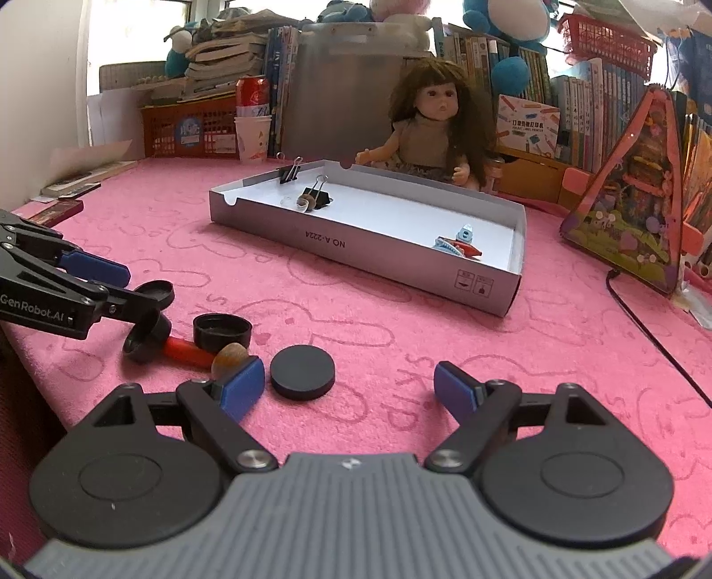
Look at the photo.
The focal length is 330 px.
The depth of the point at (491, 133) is 48.1 centimeters.
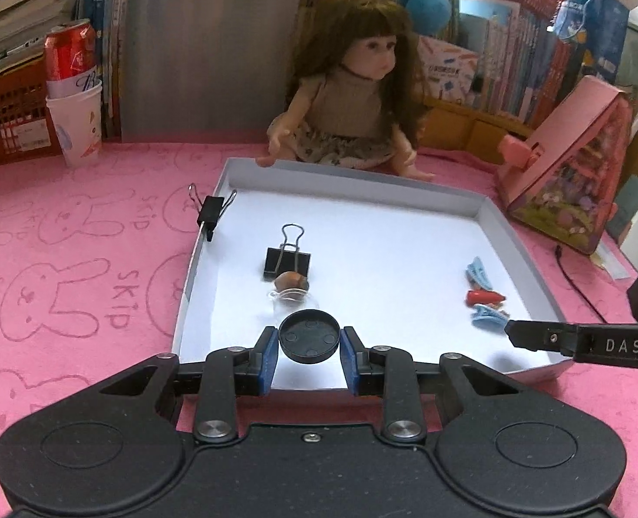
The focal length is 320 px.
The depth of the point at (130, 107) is 34.5 centimeters.
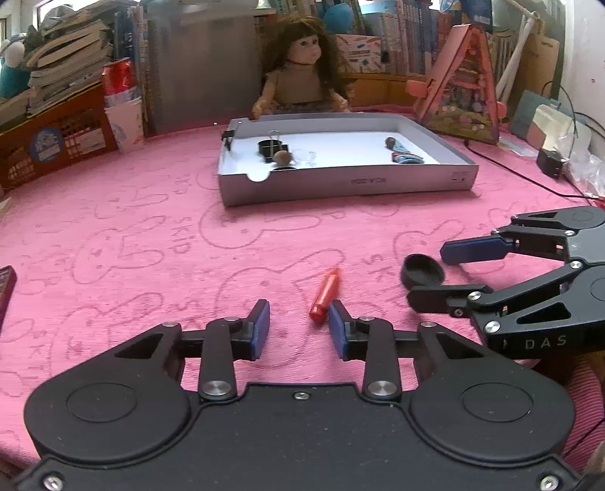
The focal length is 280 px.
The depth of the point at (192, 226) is 25.1 centimeters.
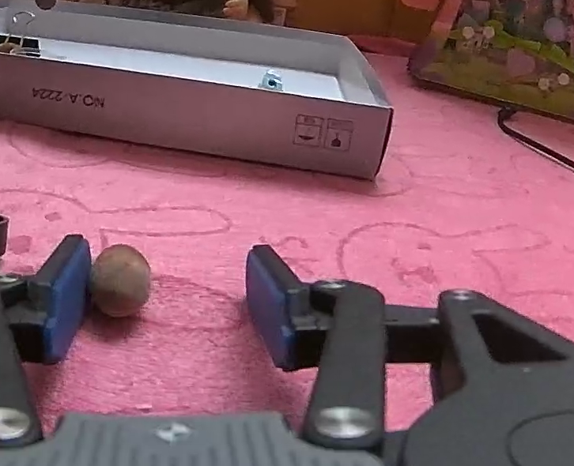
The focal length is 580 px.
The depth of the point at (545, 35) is 44.8 centimeters.
